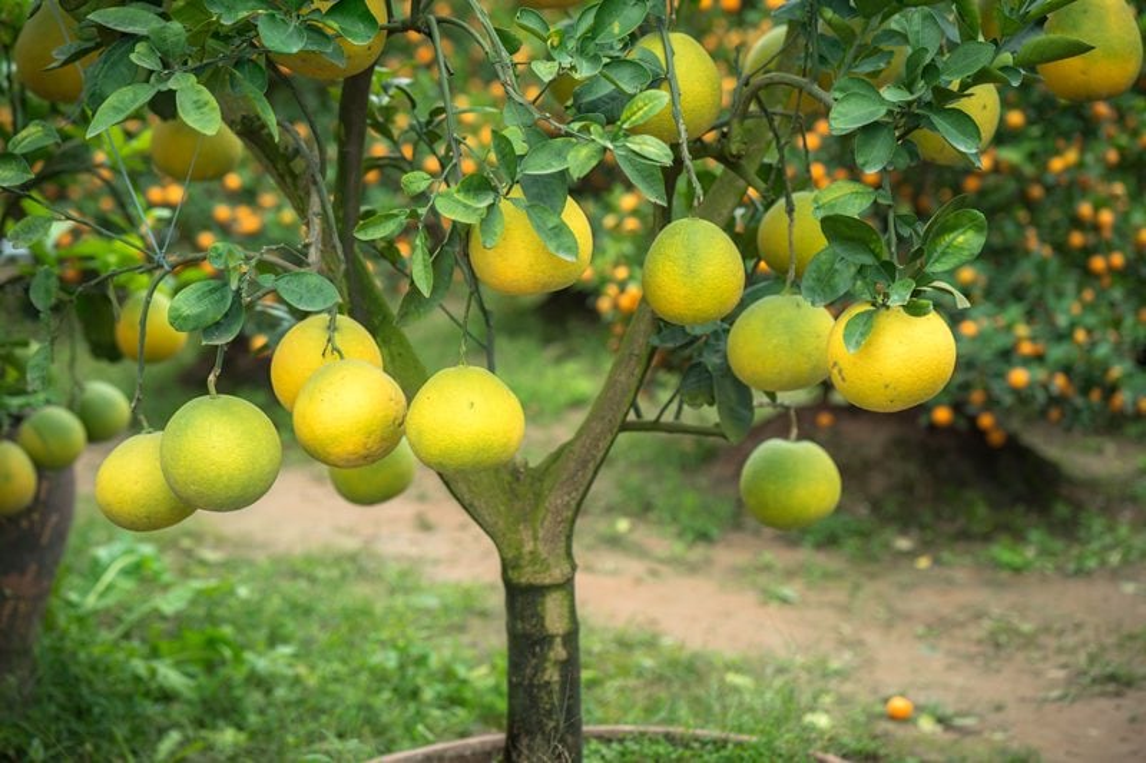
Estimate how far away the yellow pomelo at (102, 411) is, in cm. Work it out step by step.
Edges: (102, 380), (102, 442)
True size ≈ 13.1 cm
Apparent size = 442 − 380 = 62 px
Focal length ≈ 1240 px
Depth = focal length × true size ÷ apparent size = 1240 × 13.1 ÷ 62 = 262.0 cm
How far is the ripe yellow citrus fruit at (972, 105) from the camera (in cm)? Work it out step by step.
Edges: (919, 155), (999, 95)
True size ≈ 12.0 cm
Apparent size = √((999 − 919)² + (155 − 95)²) = 100 px
Depth = focal length × true size ÷ apparent size = 1240 × 12.0 ÷ 100 = 148.8 cm
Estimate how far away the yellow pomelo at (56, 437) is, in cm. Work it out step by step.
Edges: (16, 437), (87, 437)
True size ≈ 13.9 cm
Apparent size = 87 − 16 = 71 px
Depth = focal length × true size ÷ apparent size = 1240 × 13.9 ÷ 71 = 242.8 cm
